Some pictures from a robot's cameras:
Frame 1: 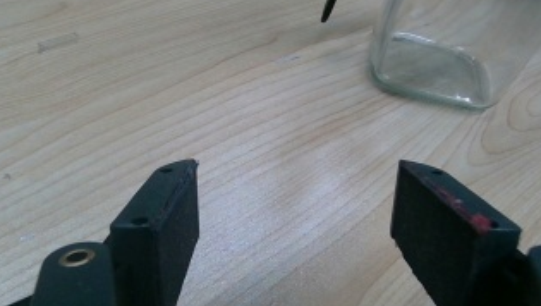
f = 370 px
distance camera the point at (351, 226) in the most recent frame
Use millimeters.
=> 146 mm
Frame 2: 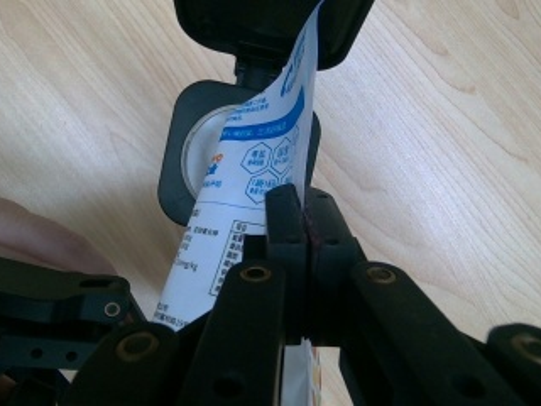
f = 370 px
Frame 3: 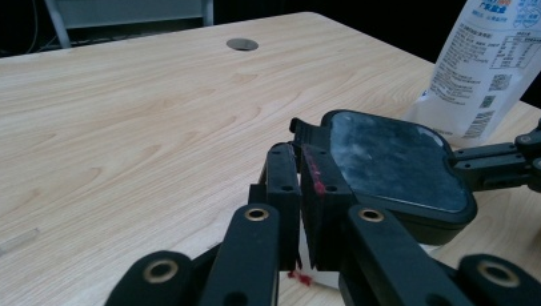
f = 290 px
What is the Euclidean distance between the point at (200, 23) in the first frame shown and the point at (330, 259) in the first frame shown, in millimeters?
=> 167 mm
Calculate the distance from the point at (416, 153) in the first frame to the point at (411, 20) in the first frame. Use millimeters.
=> 64 mm
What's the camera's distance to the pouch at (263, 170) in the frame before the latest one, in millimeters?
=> 130 mm
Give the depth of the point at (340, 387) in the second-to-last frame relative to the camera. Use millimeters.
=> 271 mm
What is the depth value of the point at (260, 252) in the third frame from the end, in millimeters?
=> 133 mm
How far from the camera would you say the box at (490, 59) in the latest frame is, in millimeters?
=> 246 mm
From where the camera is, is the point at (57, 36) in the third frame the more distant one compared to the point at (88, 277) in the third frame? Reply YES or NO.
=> YES
